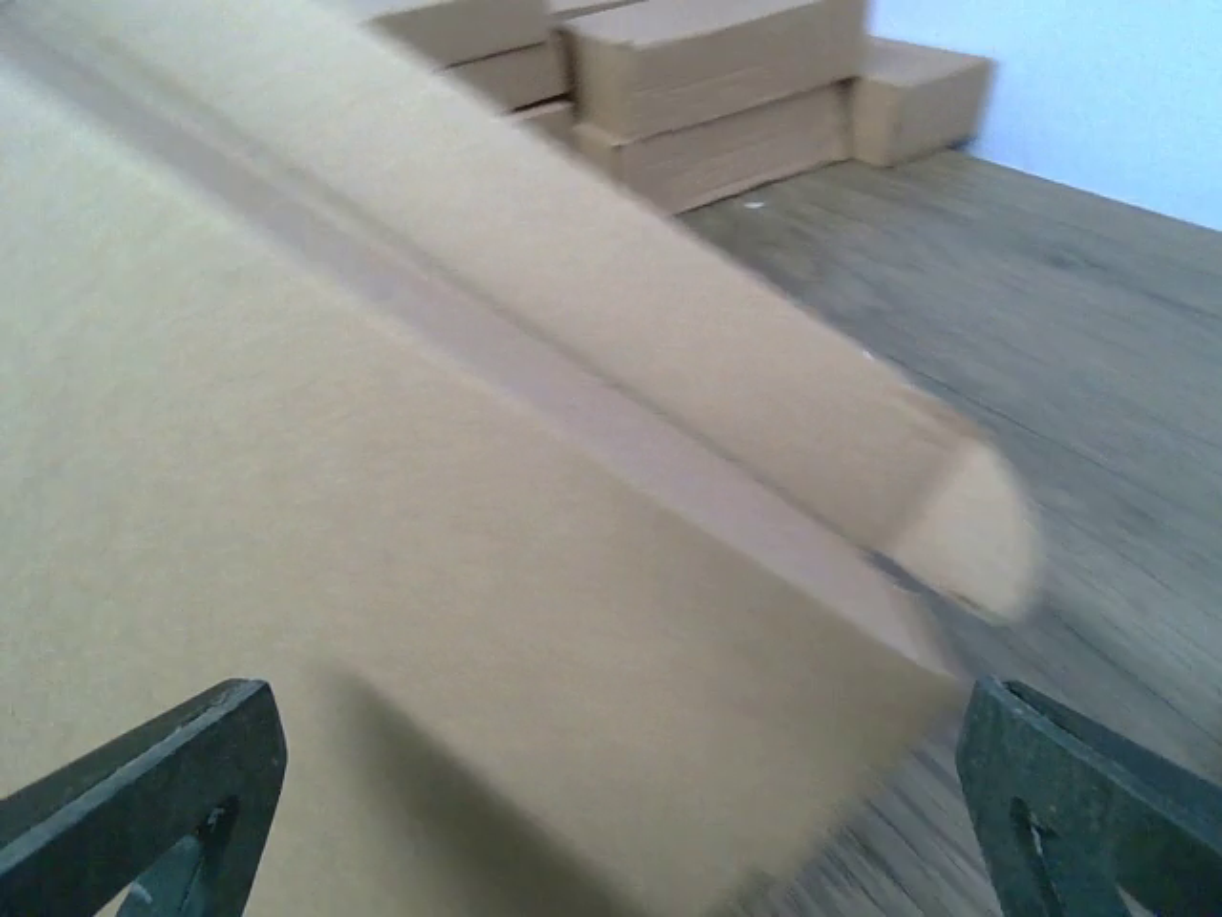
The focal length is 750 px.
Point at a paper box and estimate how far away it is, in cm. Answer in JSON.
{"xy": [451, 33], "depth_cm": 39.9}
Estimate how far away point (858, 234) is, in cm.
43.7
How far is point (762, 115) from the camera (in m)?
0.471
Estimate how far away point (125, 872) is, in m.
0.070
